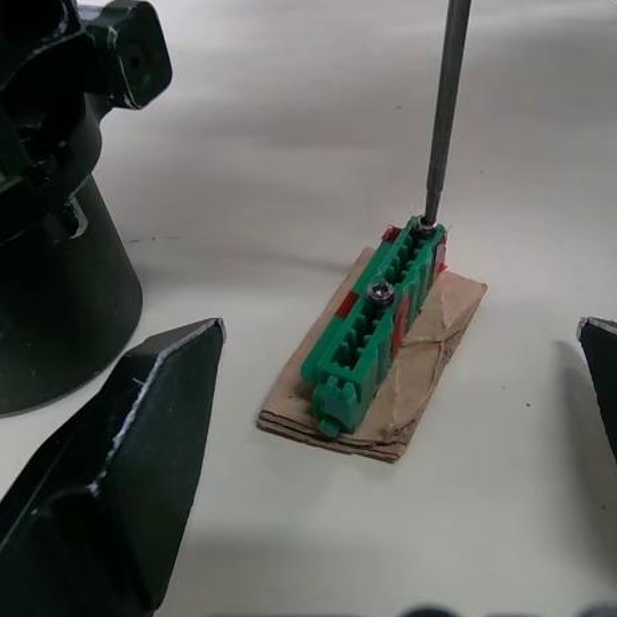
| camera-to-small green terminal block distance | 95 millimeters. |
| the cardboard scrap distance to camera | 97 millimeters. |
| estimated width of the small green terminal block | 14 millimeters. |
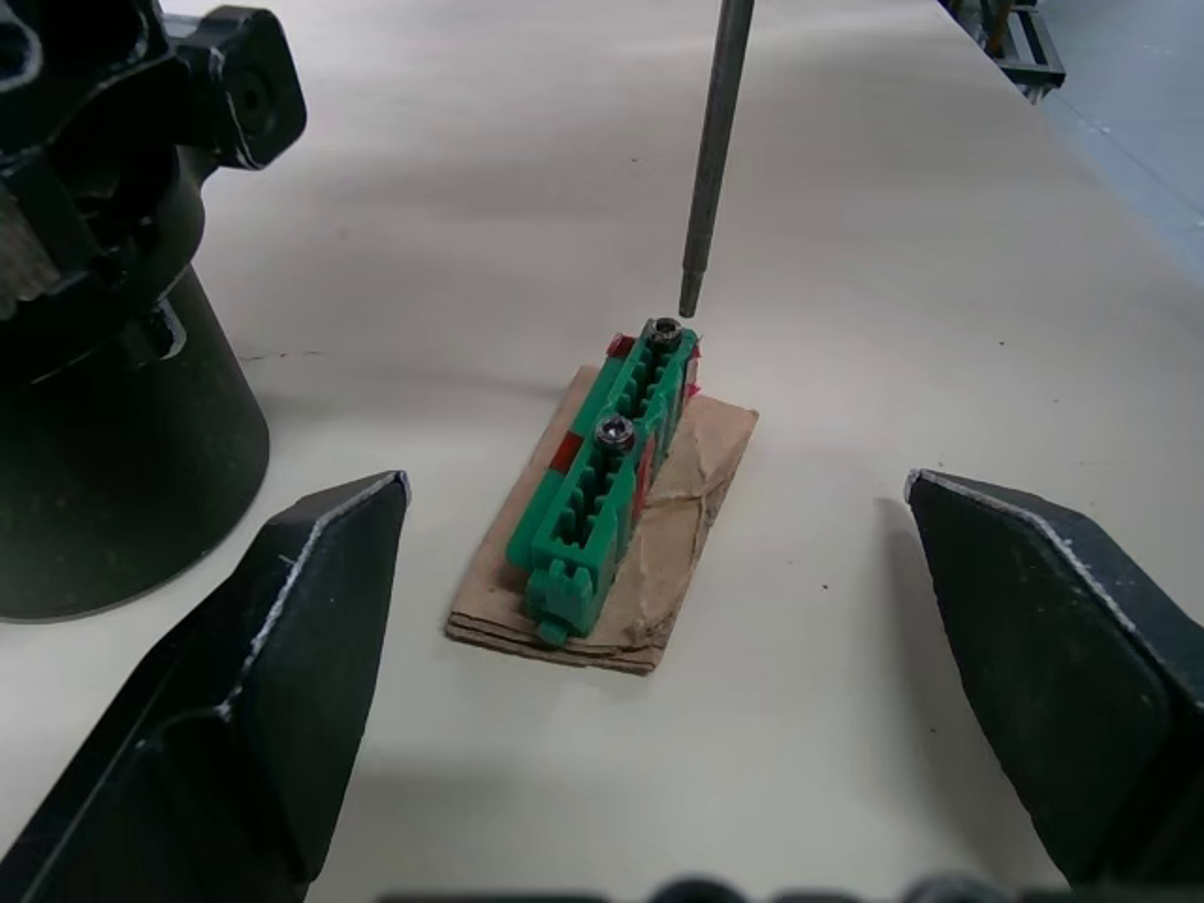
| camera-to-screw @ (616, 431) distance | 98 millimeters. |
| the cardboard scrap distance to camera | 96 millimeters. |
